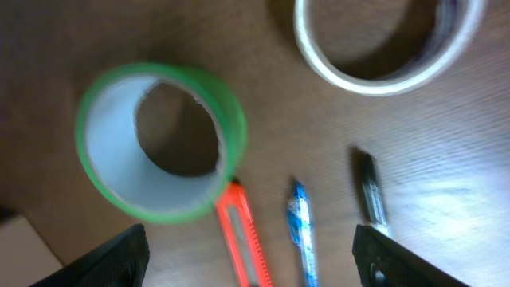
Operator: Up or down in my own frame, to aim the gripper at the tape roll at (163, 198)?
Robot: down
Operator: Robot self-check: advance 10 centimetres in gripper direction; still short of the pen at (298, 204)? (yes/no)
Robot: no
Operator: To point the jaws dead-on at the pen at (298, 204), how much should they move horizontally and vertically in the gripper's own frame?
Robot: right: 3.3 centimetres, down: 5.0 centimetres
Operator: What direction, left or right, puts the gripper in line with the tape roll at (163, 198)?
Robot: left
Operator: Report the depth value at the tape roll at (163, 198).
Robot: about 16.3 centimetres
